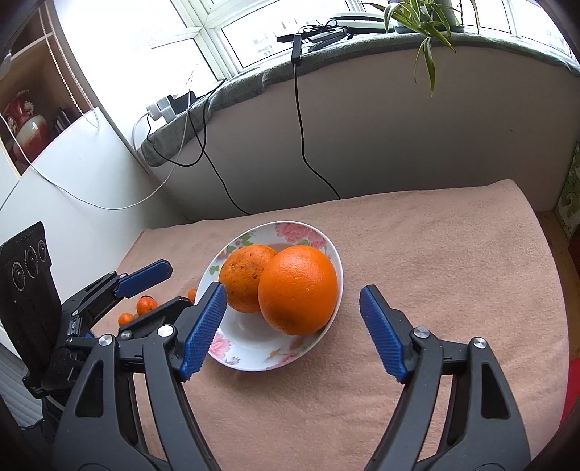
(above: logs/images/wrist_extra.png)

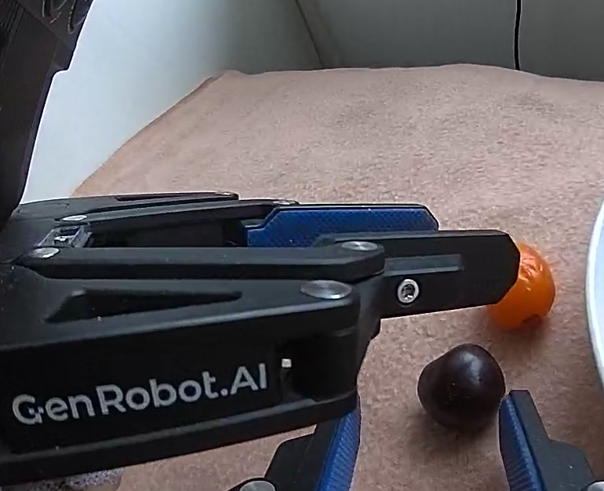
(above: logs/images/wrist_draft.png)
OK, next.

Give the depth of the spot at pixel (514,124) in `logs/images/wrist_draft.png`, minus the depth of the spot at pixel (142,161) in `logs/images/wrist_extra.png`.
-31.3cm
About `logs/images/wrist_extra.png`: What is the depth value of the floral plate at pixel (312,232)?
24.7cm
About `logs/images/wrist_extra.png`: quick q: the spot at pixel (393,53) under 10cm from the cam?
nope
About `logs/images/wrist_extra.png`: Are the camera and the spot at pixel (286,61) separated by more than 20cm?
yep
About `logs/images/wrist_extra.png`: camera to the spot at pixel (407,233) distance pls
22.8cm
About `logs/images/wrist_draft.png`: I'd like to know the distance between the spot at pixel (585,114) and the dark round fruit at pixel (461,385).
16.1cm
